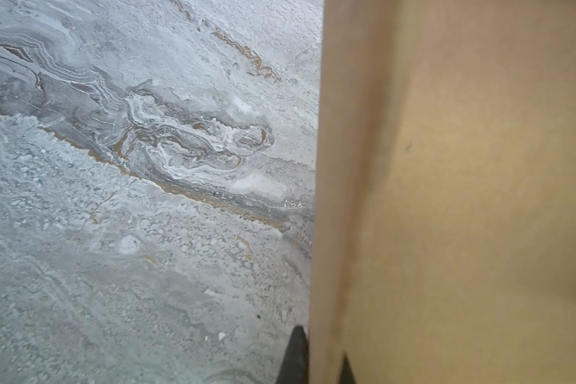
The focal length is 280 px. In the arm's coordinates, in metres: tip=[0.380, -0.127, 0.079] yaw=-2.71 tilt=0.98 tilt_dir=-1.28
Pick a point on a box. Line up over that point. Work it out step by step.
Box: at (521, 152)
Going straight down, the gripper lands at: (290, 339)
Error right in the image ≈ 0.082 m
Error up in the image ≈ 0.063 m
Image right, in the arm's axes = (cos(yaw), sin(yaw)) = (cos(-2.71), sin(-2.71)) = (-0.908, -0.418)
Image up, in the arm's axes = (-sin(yaw), cos(yaw)) = (0.418, -0.908)
Move = error right × image right + error up × image up = 0.082 × (-0.908, -0.418) + 0.063 × (0.418, -0.908) = (-0.048, -0.091) m
Target = tip + move = (0.380, -0.127) + (-0.048, -0.091) = (0.332, -0.218) m
Length of the move = √((-0.048)² + (-0.091)²) = 0.103 m
Lined up already (within 0.02 m)? 0.103 ≥ 0.02, so no
